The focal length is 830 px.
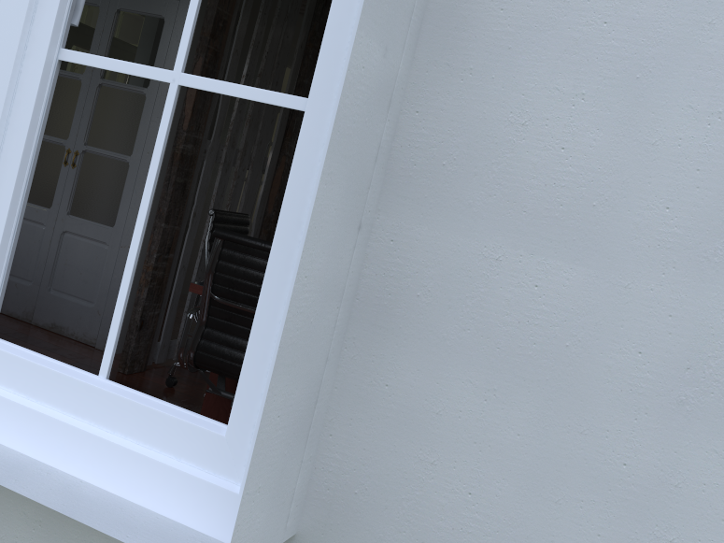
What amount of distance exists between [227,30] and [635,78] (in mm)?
3753

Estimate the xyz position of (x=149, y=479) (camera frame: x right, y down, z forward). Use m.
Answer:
(-0.36, 0.35, 1.42)

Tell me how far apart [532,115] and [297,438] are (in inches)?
25.5

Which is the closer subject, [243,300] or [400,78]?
[400,78]

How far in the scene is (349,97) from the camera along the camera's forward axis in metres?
1.20

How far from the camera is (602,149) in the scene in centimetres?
130

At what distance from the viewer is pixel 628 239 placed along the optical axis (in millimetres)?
1284

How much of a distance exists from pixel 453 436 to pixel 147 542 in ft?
1.66

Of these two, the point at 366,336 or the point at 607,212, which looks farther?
the point at 366,336

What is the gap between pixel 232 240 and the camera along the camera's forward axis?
327cm

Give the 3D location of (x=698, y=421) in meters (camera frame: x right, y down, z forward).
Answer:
(0.50, 0.22, 1.25)

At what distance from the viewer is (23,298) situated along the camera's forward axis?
5290mm

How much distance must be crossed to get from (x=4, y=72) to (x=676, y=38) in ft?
3.94

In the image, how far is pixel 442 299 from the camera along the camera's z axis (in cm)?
138

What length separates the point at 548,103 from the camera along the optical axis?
1324 millimetres

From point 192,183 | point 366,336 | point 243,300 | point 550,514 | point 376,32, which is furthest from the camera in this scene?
point 192,183

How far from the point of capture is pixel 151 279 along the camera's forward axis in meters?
4.66

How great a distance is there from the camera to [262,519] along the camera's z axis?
1310 mm

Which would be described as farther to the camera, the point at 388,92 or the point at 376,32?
the point at 388,92

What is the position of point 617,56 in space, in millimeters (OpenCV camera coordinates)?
(405, -339, 1287)

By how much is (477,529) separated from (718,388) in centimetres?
43

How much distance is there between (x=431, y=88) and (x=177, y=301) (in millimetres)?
3890

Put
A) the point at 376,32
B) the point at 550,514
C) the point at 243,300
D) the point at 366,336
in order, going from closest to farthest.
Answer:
1. the point at 376,32
2. the point at 550,514
3. the point at 366,336
4. the point at 243,300
